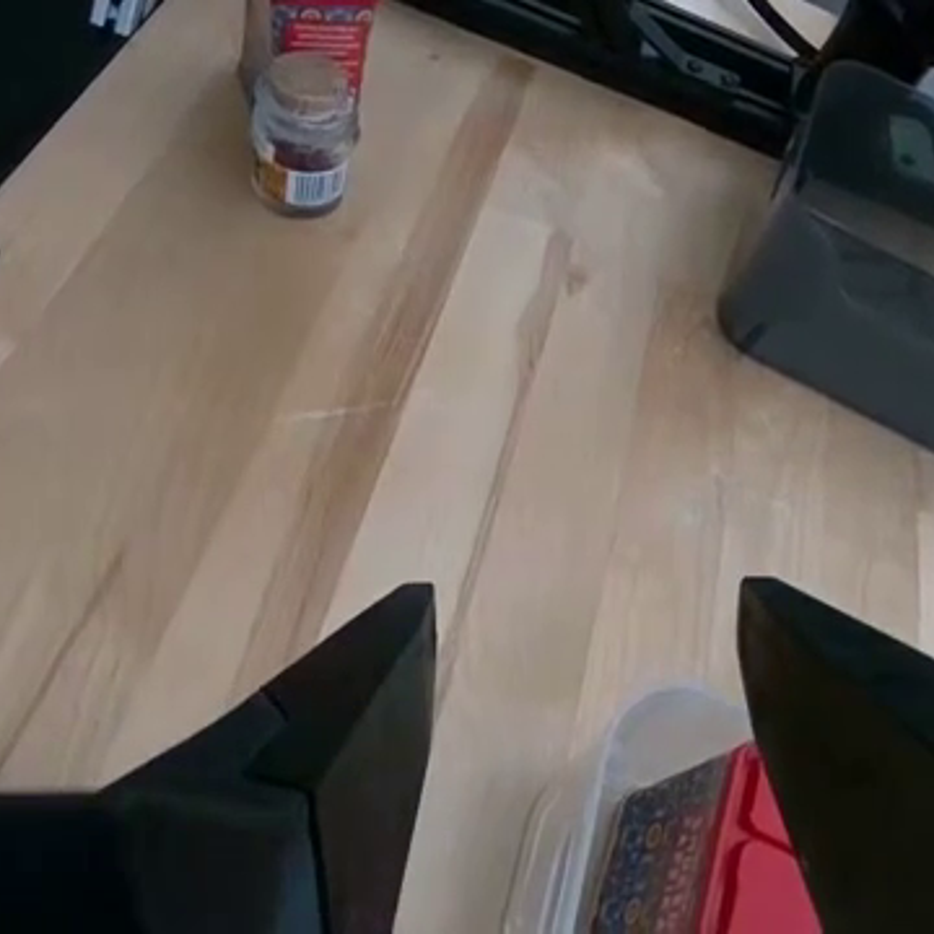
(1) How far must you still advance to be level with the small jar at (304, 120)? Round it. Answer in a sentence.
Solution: In the gripper's forward direction, the gap from the tips to the small jar at (304, 120) measures 0.26 meters.
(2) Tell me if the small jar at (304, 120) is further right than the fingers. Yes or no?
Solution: no
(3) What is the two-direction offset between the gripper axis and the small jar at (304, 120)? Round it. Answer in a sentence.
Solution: It's 0.09 meters to the left and 0.07 meters up in the gripper's frame.
